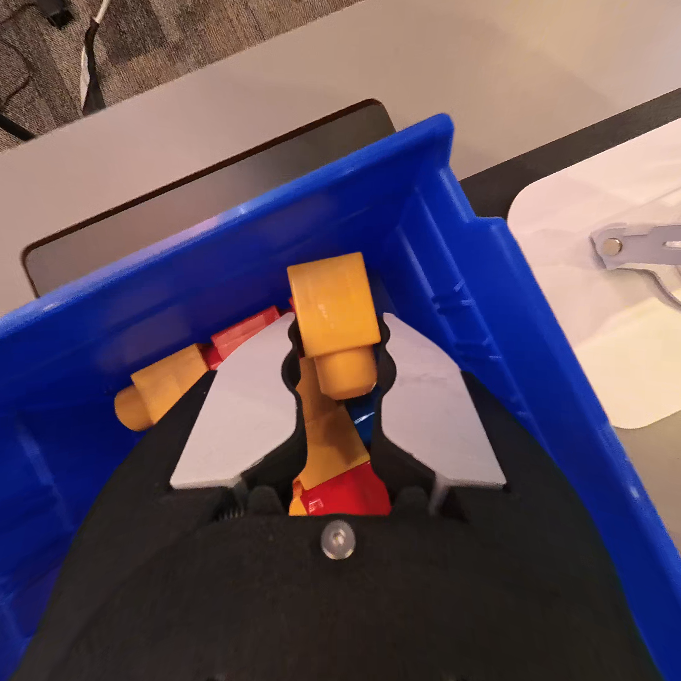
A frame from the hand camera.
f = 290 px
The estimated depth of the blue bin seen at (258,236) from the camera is 9.3 centimetres.
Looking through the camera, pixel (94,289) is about 8.2 centimetres away.
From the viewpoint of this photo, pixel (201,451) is 6.7 centimetres away.
